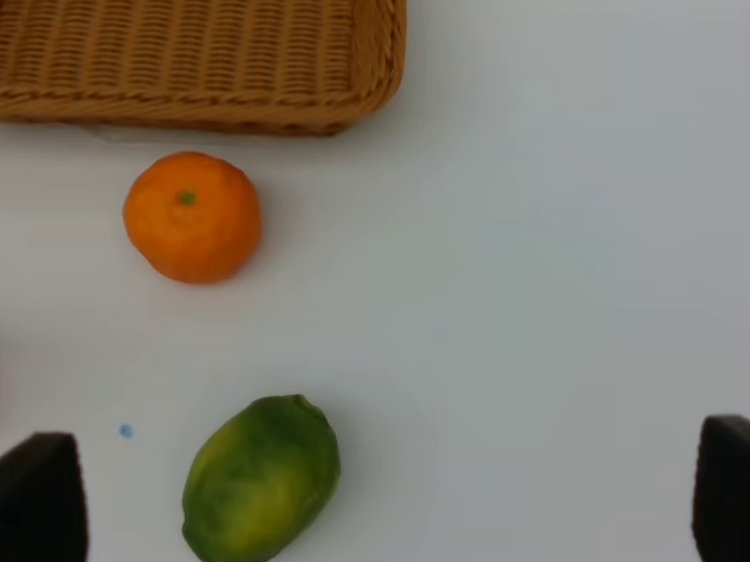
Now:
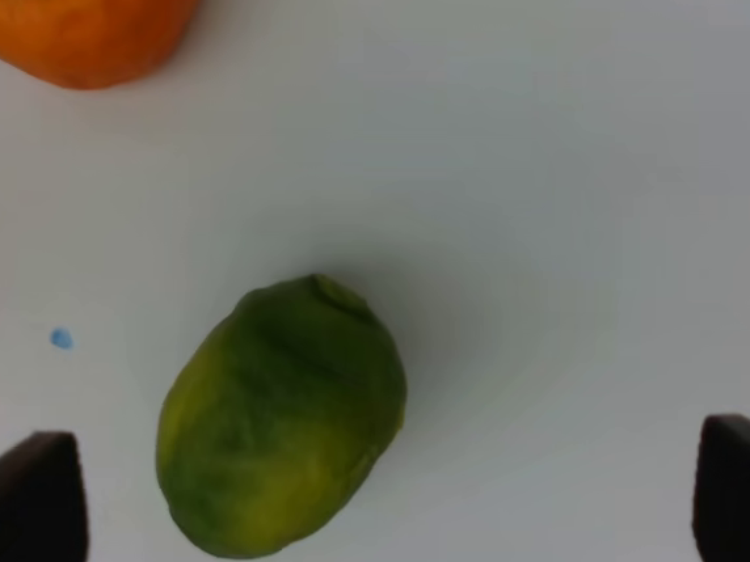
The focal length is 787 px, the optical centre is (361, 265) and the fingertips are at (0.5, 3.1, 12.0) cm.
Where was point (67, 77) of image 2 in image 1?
[183, 270]
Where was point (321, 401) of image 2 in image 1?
[293, 454]
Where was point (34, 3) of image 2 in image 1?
[178, 229]
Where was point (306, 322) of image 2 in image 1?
[290, 413]
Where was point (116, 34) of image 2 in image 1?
[216, 249]
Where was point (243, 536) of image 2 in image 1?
[231, 535]
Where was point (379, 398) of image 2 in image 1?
[324, 463]
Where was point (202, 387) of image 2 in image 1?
[225, 439]
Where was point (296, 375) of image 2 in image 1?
[281, 438]
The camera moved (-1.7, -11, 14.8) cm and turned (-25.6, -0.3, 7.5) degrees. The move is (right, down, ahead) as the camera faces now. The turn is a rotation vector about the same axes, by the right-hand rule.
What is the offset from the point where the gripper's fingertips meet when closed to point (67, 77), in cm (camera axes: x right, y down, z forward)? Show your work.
In image 1: (183, 270)
Lens distortion: small
With the camera's turn undone = (183, 270) rotated by (25.6, 0.3, -7.5) degrees = (148, -78)
Shift in y = -78 − 77 = -155 px
Pixels from centre = -78 − 265 = -343 px
Depth = (focal length × move down − pixels from centre × move ahead) / shift = (787 × (-11) − (-343) × 14.8) / (-155) = (-8657 − (-5076.4)) / (-155) = -3580.6 / (-155) = 23.1 cm
Right of the camera ≈ -8.5 cm
Down from the camera ≈ -5.4 cm
Offset = (right, down, depth) − fingertips = (-8.5, -5.4, 23.1) − (0.5, 3.1, 12.0) = (-9.0, -8.5, 11.1) cm
If I closed now, would that point be between the fingertips? no
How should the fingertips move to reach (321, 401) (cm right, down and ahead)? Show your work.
In image 1: (293, 454)
Lens distortion: small
With the camera's turn undone = (293, 454) rotated by (25.6, 0.3, -7.5) degrees = (300, 104)
Shift in y = 104 − 401 = -297 px
Pixels from centre = 104 − 265 = -161 px
Depth = (focal length × move down − pixels from centre × move ahead) / shift = (787 × (-11) − (-161) × 14.8) / (-297) = (-8657 − (-2382.8)) / (-297) = -6274.2 / (-297) = 21.1 cm
Right of the camera = (x − centre x) × depth / focal length = (321 − 361) × 21.1 / 787 = -1.1 cm
Down from the camera = (y − centre y) × depth / focal length = (401 − 265) × 21.1 / 787 = 3.6 cm
Offset = (right, down, depth) − fingertips = (-1.1, 3.6, 21.1) − (0.5, 3.1, 12.0) = (-1.6, 0.5, 9.1) cm
If I closed now, would that point be between the fingertips? no
